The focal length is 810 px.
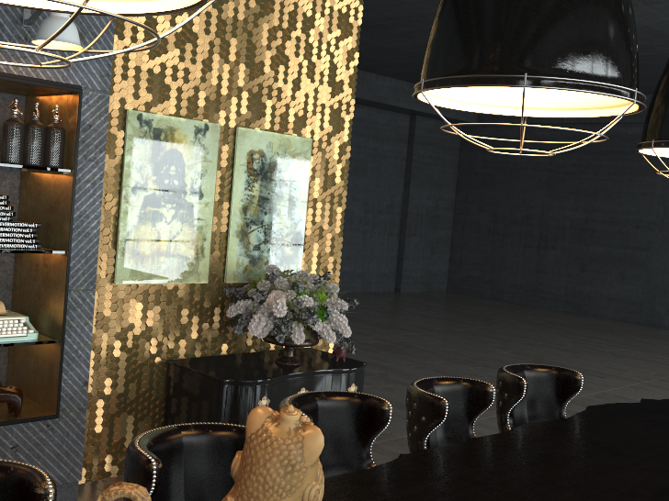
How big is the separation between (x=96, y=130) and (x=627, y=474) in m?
3.18

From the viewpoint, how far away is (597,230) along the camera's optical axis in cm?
1625

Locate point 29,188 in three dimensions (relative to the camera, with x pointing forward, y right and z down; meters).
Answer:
(4.73, -1.79, -0.36)

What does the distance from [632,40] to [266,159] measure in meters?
3.84

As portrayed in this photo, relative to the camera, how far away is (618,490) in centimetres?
294

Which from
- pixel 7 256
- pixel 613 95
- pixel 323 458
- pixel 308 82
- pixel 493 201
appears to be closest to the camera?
pixel 613 95

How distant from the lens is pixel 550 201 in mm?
16956

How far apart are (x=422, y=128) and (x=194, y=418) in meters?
13.2

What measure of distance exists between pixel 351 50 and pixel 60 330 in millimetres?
3166

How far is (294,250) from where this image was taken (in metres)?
6.02

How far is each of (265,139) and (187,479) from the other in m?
3.46

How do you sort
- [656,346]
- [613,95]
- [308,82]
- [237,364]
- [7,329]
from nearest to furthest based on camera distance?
[613,95]
[7,329]
[237,364]
[308,82]
[656,346]

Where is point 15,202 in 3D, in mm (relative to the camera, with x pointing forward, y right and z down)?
(4814, -1912, -289)

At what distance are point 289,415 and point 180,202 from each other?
3.79 meters

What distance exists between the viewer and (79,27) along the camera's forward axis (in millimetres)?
4361

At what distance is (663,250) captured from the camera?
50.4 ft

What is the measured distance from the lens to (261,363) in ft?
17.9

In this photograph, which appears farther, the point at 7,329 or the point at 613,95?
the point at 7,329

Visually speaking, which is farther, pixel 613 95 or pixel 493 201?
pixel 493 201

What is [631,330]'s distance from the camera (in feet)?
48.3

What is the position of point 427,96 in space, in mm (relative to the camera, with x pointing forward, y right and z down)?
(2413, 275, -456)

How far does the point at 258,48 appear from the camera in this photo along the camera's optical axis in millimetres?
5600

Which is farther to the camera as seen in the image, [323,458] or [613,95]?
[323,458]
